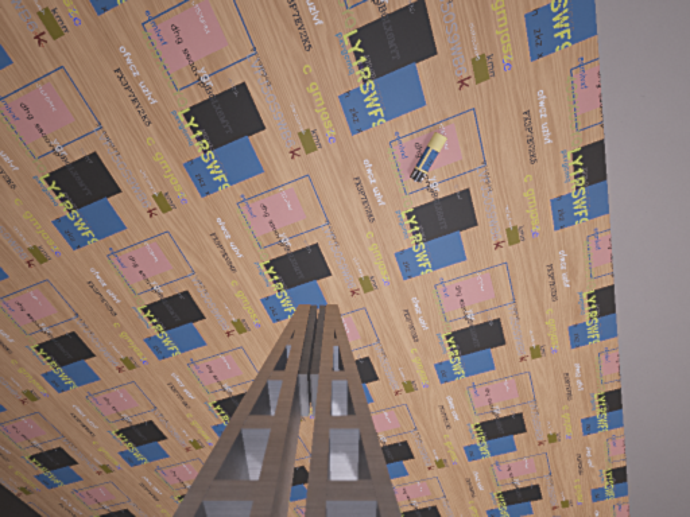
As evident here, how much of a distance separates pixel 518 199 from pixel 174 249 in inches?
15.78

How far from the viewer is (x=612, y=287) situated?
399 millimetres

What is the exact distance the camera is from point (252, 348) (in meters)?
0.446

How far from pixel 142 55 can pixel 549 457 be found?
0.766 metres

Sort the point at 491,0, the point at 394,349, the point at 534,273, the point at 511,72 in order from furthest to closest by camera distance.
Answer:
the point at 394,349
the point at 534,273
the point at 511,72
the point at 491,0

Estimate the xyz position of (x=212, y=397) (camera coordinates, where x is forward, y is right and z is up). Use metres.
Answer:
(0.485, -0.199, -0.209)

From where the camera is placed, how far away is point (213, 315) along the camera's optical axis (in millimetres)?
426

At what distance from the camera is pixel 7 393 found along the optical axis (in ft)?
1.605

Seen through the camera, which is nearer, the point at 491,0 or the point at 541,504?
the point at 491,0

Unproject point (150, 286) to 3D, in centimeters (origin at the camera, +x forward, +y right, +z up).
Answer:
(41.0, -24.6, -3.5)

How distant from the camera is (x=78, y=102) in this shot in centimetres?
32.6

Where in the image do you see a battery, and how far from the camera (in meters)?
[427, 156], 0.328 meters

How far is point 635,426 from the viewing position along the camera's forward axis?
4.572ft

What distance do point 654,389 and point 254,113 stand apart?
1.797 meters

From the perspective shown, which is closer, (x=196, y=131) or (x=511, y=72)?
(x=511, y=72)

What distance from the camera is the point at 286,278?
402 mm

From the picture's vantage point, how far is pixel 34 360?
46.2 centimetres

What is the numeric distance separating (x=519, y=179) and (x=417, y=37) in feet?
0.583
